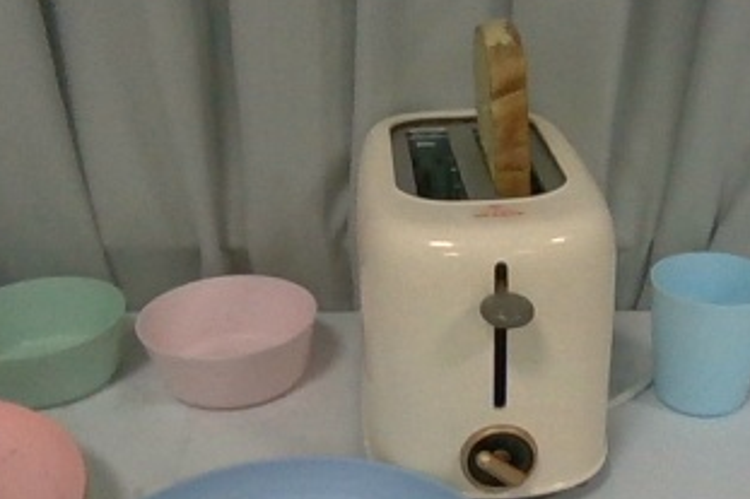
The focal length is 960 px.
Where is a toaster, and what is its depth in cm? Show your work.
Location: (485, 288)
Endpoints: (360, 306), (611, 306)
Span in the image = 611 - 360 = 251 px
True span ≈ 12.4 cm
Distance from the camera = focal length × true span / span in the image = 960 × 12.4 / 251 = 47.4 cm
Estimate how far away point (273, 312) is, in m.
0.671
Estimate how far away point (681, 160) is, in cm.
63.5
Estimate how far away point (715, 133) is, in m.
0.624
